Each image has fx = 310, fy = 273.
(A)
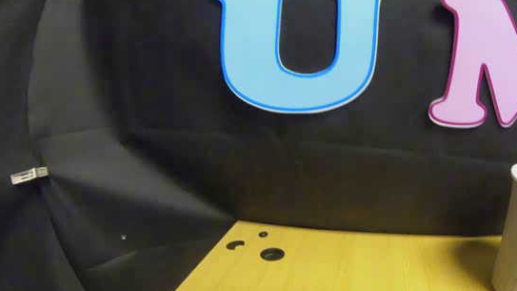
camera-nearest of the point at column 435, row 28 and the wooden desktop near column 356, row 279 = point at column 435, row 28
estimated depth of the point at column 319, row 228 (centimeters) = 75.3
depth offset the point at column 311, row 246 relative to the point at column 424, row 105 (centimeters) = 16.4
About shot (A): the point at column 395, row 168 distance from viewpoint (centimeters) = 57.8
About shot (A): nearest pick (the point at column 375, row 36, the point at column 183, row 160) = point at column 375, row 36
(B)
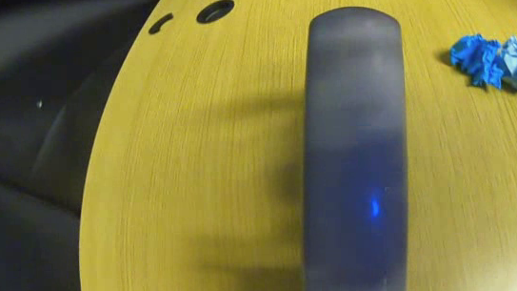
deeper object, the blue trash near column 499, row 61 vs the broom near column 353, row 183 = blue trash
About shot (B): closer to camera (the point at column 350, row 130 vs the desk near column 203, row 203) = point at column 350, row 130
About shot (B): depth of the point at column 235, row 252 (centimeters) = 22.3
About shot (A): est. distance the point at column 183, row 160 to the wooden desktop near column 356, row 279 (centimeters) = 49.1
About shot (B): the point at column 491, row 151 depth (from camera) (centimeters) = 17.9
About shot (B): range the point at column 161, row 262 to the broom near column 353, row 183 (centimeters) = 21.3
